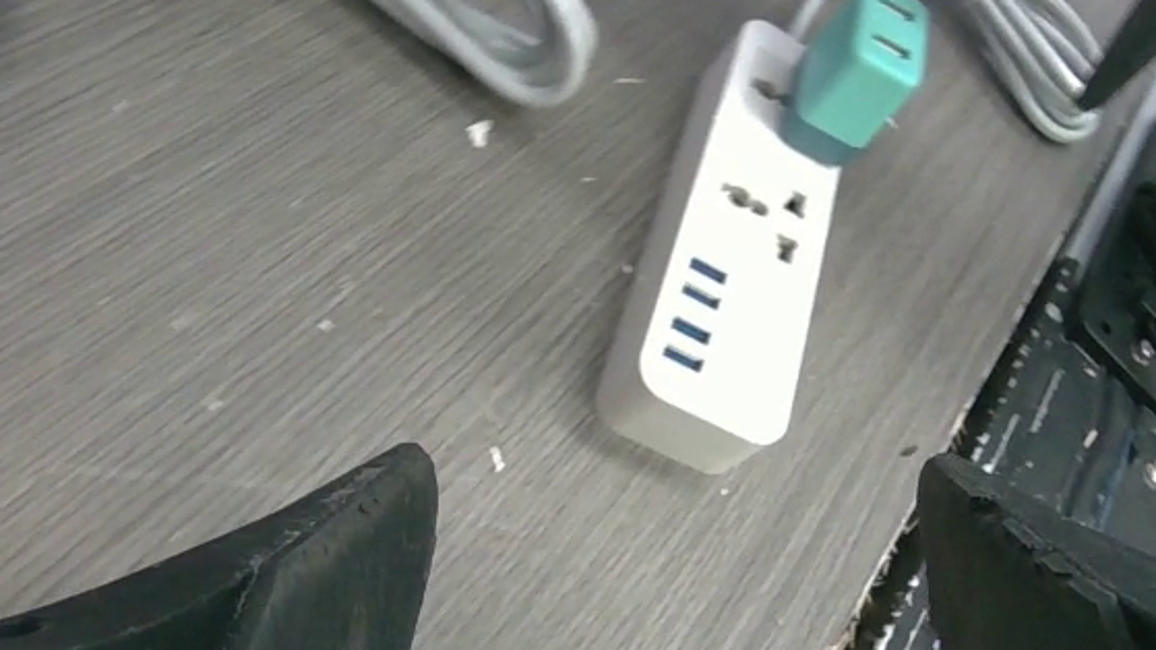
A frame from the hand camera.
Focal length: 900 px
in the photo, does the white power strip have to go down or up to get to the teal plug?
Up

Which way does the teal plug need to move, left or right, to be horizontally centred in the photo?
Left

